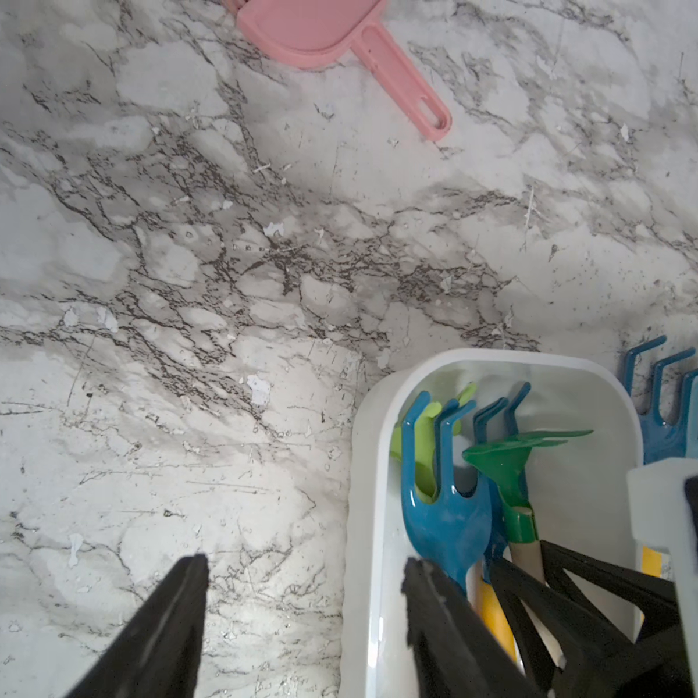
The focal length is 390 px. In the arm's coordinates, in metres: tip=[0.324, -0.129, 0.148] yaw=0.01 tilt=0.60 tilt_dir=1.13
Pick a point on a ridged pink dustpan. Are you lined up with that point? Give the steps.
Ridged pink dustpan: at (305, 32)
Spot straight below the gripper: (236, 463)
Offset right in the image ≈ 0.038 m
Offset up in the image ≈ 0.239 m
Image right, in the arm's axes = (cos(yaw), sin(yaw)) = (cos(0.01), sin(0.01)) = (1.000, 0.010)
Image up, in the arm's axes = (-sin(yaw), cos(yaw)) = (-0.010, 1.000)
Move = offset right · image right + offset up · image up = 0.038 · (1.000, 0.010) + 0.239 · (-0.010, 1.000) = (0.036, 0.239) m
Goal = tip + move = (0.324, -0.129) + (0.036, 0.239) = (0.360, 0.110) m
Length of the move = √(0.036² + 0.239²) = 0.242 m
Lined up (within 0.02 m)? 0.242 ≥ 0.02, so no
